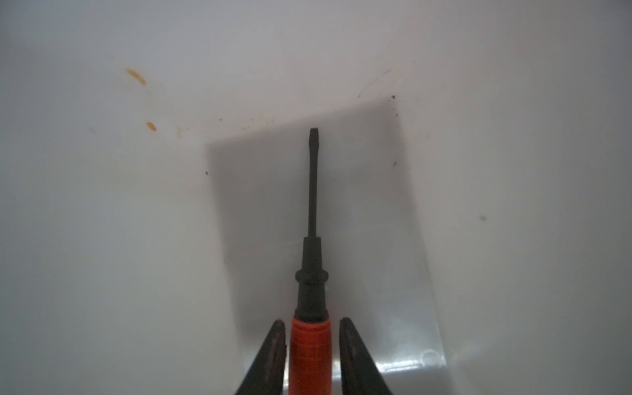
Input: In the gripper's frame, what's the up/down move from the current aim to the bin @ (136, 212)? Tell me briefly.
Output: Target offset 3.2 centimetres up.
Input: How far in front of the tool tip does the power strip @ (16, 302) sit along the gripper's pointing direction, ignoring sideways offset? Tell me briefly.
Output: This photo doesn't show any power strip.
